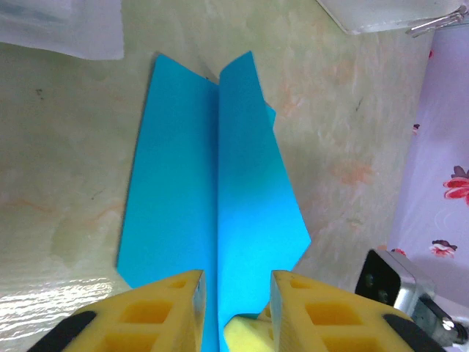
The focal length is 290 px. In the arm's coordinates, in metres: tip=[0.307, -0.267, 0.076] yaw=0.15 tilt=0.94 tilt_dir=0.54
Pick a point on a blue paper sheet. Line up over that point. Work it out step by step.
Blue paper sheet: pixel (194, 121)
Going straight down, the gripper lands at: (133, 222)
Offset right in the picture ≈ 0.037 m
Offset up in the picture ≈ 0.046 m
Picture right, in the arm's axes = (cos(yaw), sin(yaw)) = (cos(0.15), sin(0.15)) = (0.989, 0.149)
Picture up, in the arm's axes = (-sin(yaw), cos(yaw)) = (-0.149, 0.989)
Move = offset right × picture right + offset up × picture up = 0.037 × (0.989, 0.149) + 0.046 × (-0.149, 0.989) = (0.030, 0.051) m
New position = tip + move = (0.307, -0.267) + (0.030, 0.051) = (0.337, -0.216) m
Distance to move = √(0.030² + 0.051²) = 0.059 m
Lined up to begin with (within 0.02 m)? 0.059 ≥ 0.02, so no
